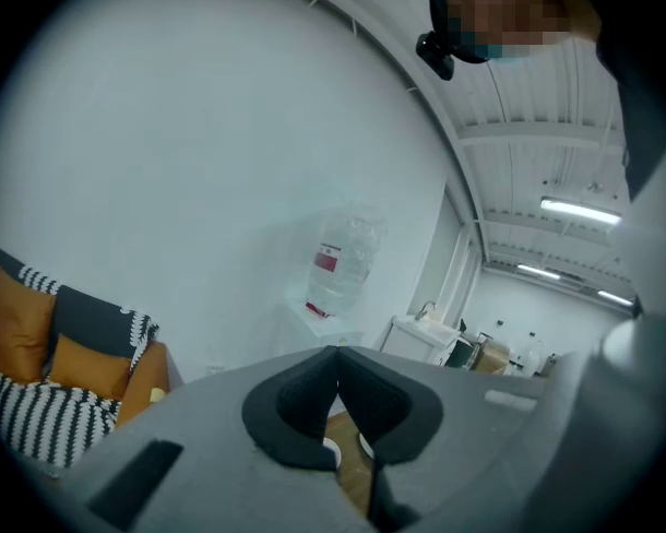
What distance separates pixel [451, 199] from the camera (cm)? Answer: 216.2 cm
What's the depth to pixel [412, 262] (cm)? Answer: 141.4 cm
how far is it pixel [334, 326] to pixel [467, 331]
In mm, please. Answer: 5477 mm
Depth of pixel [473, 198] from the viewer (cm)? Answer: 204.6 cm
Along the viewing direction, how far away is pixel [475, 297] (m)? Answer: 4.187 m
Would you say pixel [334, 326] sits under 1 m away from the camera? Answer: Yes
